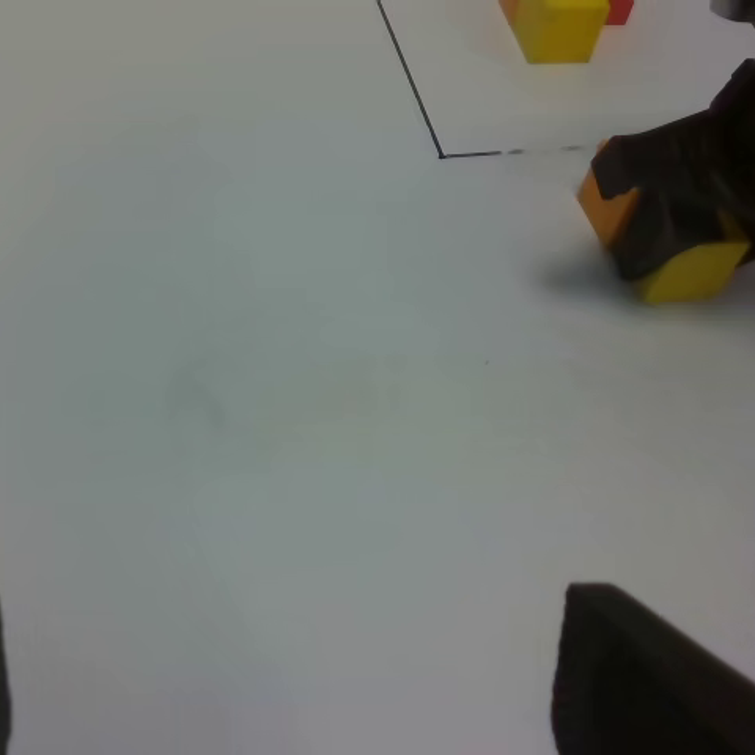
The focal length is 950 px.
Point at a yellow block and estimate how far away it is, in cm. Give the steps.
Pixel: (556, 30)
Endpoints: (515, 31), (600, 31)
Apparent size = 600 - 515 = 85 px
Real size ≈ 5.1 cm
Depth = focal length * real size / apparent size = 950 * 5.1 / 85 = 57.0 cm
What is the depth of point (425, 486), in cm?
41.3
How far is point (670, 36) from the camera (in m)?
0.62
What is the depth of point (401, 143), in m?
0.55
